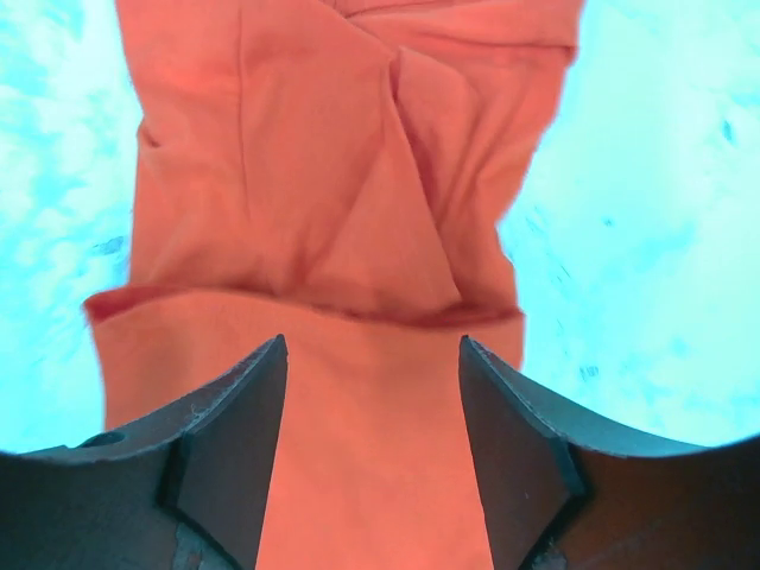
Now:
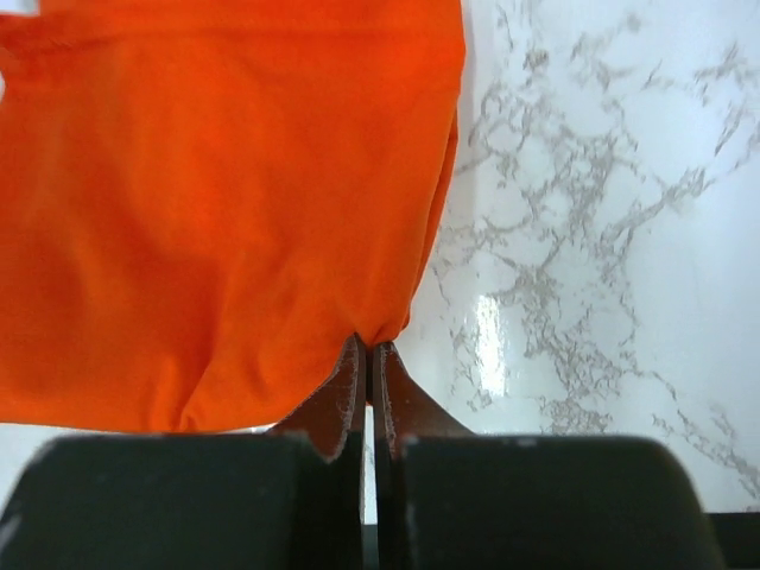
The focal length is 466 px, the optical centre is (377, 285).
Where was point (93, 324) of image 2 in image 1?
out of view
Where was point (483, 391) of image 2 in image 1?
out of view
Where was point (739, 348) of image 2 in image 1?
out of view
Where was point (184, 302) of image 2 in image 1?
out of view
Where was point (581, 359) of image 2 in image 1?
out of view
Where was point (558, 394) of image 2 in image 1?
out of view
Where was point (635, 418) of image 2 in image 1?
out of view
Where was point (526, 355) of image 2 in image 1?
out of view
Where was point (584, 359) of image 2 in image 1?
out of view
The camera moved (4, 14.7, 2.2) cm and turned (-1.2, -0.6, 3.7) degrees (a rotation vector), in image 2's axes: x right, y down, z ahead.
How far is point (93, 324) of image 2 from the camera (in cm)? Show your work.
Same point in image 1: out of view, so can't triangulate
Depth by eye ≈ 20.4 cm
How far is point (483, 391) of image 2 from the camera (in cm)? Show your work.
Same point in image 1: out of view, so can't triangulate
Depth by eye ≈ 23.1 cm
